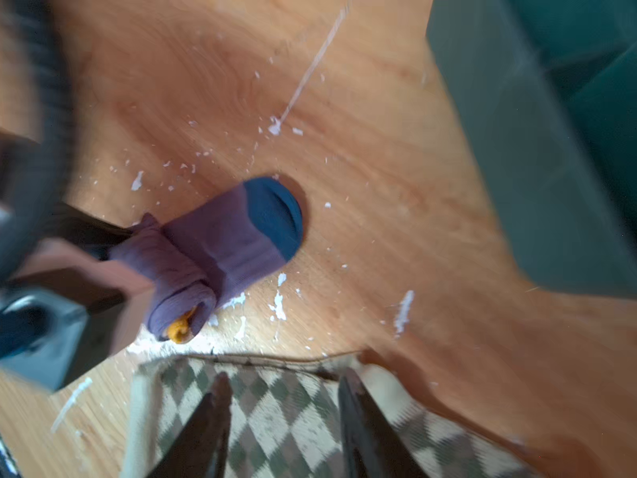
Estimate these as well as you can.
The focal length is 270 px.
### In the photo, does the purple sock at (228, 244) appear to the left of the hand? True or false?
True

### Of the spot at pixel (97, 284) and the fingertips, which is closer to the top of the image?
The spot at pixel (97, 284)

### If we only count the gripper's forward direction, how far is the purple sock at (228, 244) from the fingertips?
12 cm

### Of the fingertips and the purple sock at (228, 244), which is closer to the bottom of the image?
The fingertips

